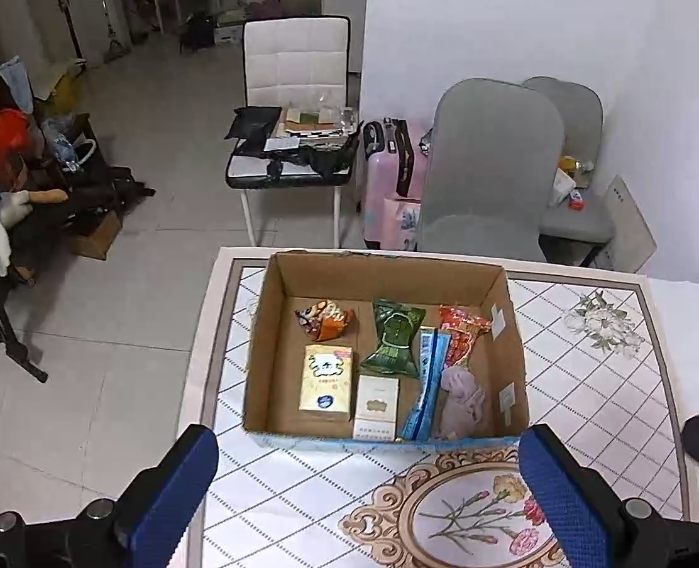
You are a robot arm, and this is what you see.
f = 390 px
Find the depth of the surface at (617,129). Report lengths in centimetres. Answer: Measured from the camera, the surface at (617,129) is 113.5 centimeters away.
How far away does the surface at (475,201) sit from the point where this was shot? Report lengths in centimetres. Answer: The z-distance from the camera to the surface at (475,201) is 108.8 centimeters.
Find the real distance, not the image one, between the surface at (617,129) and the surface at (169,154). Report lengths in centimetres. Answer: The straight-line distance between the surface at (617,129) and the surface at (169,154) is 225.4 centimeters.
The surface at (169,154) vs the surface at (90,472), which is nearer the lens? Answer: Weighing the surface at (169,154) against the surface at (90,472) for camera distance, the nearer is the surface at (90,472).
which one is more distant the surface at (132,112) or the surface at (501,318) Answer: Measured from the camera, the farther of the surface at (132,112) and the surface at (501,318) is the surface at (132,112).
